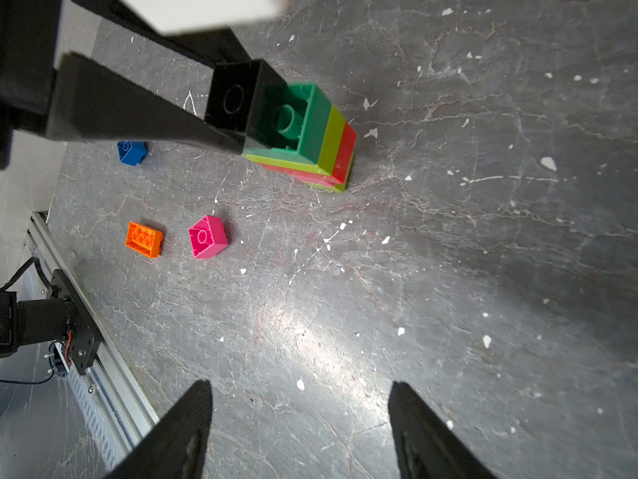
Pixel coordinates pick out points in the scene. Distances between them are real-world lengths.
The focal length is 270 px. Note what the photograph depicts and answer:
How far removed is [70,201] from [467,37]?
0.636 meters

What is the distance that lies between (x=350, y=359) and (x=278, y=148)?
15.6 cm

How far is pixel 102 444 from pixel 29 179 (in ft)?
1.734

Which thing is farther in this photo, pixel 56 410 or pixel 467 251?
pixel 56 410

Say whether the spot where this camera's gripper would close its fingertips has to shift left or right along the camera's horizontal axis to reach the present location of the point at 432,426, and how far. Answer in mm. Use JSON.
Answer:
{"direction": "right", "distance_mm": 34}

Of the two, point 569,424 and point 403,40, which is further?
point 403,40

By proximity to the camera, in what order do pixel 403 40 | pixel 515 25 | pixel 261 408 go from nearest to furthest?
1. pixel 515 25
2. pixel 403 40
3. pixel 261 408

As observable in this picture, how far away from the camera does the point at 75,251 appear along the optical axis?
0.447 m

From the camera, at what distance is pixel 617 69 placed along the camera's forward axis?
0.157m

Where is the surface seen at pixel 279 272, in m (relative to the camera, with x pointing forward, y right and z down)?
(0.248, -0.038, 0.028)

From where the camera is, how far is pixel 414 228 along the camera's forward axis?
19.8 centimetres

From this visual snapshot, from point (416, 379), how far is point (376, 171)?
144mm

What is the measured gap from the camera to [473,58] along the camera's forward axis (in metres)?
0.189

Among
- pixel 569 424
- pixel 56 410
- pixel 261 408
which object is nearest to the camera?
pixel 569 424

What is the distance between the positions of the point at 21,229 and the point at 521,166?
2.864 ft

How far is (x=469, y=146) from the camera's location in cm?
18.6

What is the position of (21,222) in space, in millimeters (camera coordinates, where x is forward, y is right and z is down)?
(553, -653, -36)

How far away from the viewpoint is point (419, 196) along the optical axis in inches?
7.79

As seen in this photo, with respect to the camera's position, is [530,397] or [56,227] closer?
[530,397]

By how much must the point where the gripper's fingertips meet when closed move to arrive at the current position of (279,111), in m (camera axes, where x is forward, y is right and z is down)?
(0.045, -0.017, -0.114)

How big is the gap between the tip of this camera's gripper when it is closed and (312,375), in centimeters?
14.1

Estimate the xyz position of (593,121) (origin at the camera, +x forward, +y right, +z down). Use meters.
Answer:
(0.159, 0.153, -0.062)

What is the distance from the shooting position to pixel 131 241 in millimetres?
353

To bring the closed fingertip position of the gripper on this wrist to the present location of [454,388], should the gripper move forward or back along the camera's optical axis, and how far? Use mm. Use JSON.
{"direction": "forward", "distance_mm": 84}

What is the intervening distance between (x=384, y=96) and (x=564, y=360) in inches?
7.75

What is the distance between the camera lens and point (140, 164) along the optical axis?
1.219 ft

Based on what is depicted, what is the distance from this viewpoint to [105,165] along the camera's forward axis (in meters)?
0.421
